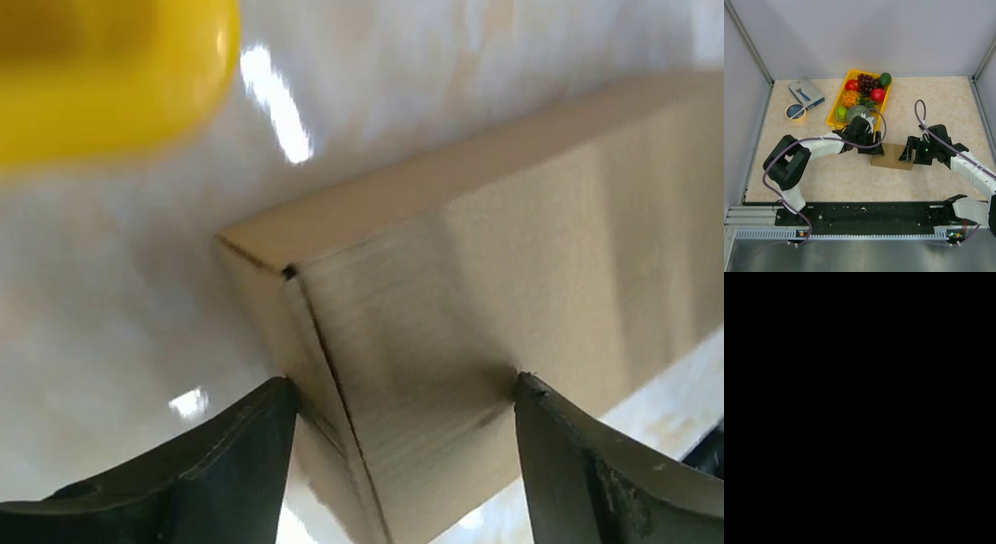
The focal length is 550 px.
Question: Is the paper box seen at (546, 250) to your left, gripper-wise? Write 1 for yes and 0 for no.
Answer: 0

Question: remaining end effector advance to the paper box seen at (546, 250)? Use a full sentence.
Answer: To be level with the paper box seen at (546, 250), the gripper must still advance 0.022 meters.

